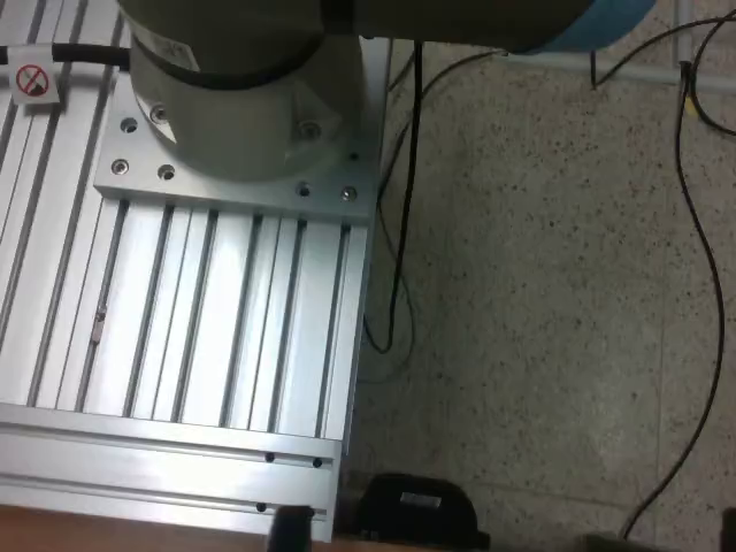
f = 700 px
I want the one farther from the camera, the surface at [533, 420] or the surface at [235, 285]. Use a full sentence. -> Between the surface at [235, 285] and the surface at [533, 420], the one that lies farther from the camera is the surface at [533, 420].
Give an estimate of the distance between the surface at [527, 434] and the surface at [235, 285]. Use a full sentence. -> Taking depth into account, the surface at [527, 434] and the surface at [235, 285] are 0.9 meters apart.
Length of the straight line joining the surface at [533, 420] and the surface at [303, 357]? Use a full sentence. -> Measured point to point, the surface at [533, 420] and the surface at [303, 357] are 0.9 meters apart.
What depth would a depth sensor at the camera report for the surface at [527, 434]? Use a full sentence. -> The camera sees the surface at [527, 434] at a depth of 1.2 meters.
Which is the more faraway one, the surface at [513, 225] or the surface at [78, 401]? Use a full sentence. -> Ranking the surface at [513, 225] and the surface at [78, 401] by depth, the farther comes out as the surface at [513, 225].
